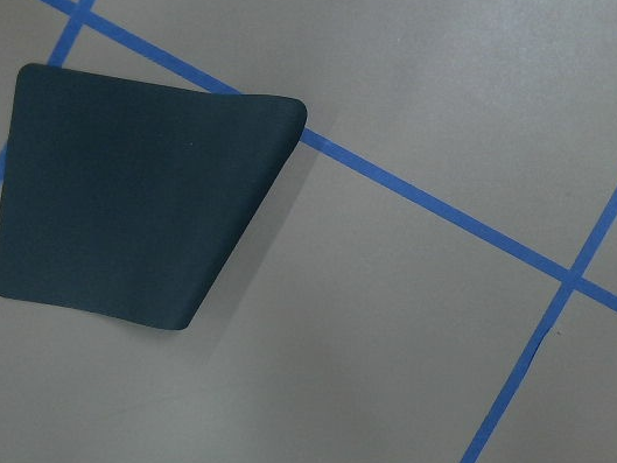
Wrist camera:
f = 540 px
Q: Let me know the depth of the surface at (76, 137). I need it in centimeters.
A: 37.6
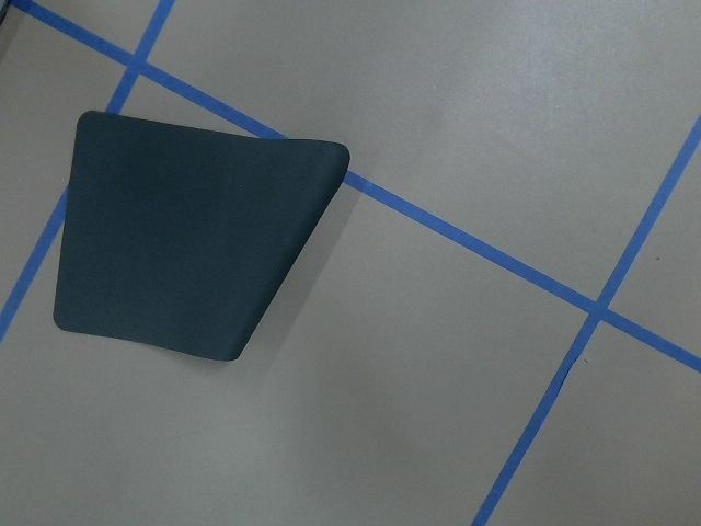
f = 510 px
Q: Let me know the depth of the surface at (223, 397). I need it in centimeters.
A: 38.7
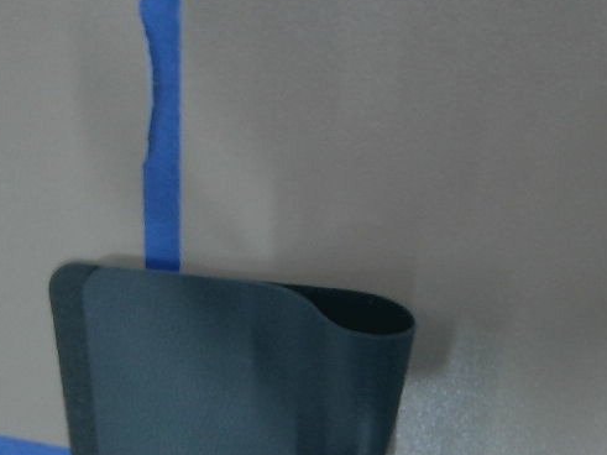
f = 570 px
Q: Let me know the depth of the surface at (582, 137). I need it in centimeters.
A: 13.3
